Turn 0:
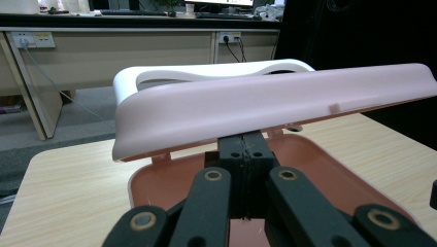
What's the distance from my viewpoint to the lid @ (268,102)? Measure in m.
0.10 meters

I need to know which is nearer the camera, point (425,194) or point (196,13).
point (425,194)

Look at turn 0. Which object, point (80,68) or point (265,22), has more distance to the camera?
point (80,68)

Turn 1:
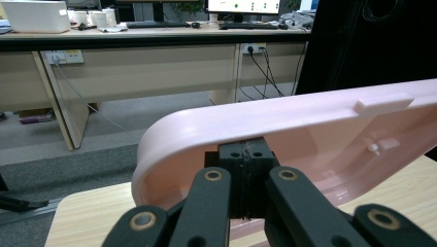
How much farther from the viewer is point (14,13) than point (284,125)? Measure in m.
1.03 meters

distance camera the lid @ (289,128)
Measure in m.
0.10 meters

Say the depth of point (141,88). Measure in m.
1.48 meters

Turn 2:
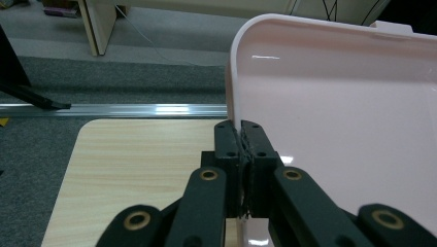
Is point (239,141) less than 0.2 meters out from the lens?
yep

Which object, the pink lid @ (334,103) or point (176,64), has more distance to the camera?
point (176,64)

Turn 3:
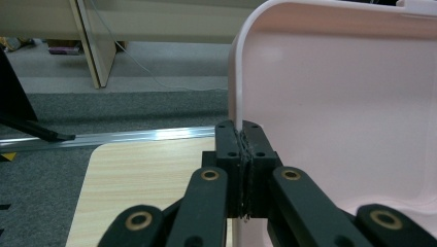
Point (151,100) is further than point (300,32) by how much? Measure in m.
1.30 meters

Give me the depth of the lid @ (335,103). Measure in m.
0.18 meters

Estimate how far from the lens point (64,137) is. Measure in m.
1.12 meters

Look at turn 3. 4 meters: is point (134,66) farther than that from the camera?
nope

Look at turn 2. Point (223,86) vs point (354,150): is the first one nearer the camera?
nope

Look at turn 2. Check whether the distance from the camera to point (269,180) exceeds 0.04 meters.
yep

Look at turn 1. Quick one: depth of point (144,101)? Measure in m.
2.23 meters

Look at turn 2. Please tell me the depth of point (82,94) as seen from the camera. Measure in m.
1.19 meters

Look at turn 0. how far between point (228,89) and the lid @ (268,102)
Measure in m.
0.02 meters

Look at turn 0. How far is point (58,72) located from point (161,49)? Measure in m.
0.63 meters

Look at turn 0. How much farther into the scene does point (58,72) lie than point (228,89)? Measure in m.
1.23 meters

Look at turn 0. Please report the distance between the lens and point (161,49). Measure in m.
1.48 meters

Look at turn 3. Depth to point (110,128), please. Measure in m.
1.25 meters

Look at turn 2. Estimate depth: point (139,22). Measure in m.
1.80 meters

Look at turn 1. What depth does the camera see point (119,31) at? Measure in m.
1.31 meters

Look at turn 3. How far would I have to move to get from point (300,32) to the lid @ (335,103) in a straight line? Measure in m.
0.06 meters

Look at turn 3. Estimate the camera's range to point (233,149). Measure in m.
0.08 meters

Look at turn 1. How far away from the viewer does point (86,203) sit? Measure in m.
0.39 meters

